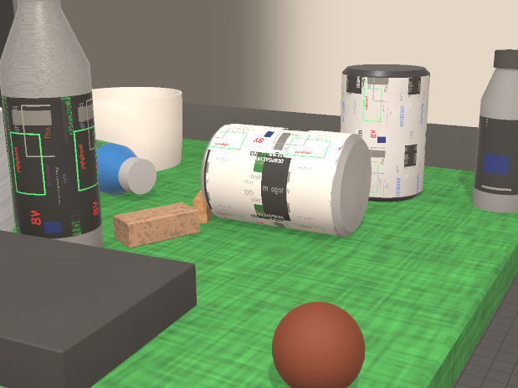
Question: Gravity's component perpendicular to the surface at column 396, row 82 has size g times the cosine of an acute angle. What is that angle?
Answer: 90 degrees

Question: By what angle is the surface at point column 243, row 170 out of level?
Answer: 71 degrees

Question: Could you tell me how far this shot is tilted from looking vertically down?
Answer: 74 degrees

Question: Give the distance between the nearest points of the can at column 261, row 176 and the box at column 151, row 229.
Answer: 11 millimetres

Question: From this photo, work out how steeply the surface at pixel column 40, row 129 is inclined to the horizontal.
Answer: 90 degrees

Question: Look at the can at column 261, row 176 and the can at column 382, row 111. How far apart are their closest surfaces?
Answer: 49 millimetres

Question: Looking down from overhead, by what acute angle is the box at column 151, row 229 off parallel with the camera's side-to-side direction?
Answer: 36 degrees

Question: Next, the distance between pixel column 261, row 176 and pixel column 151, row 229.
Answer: 86 millimetres

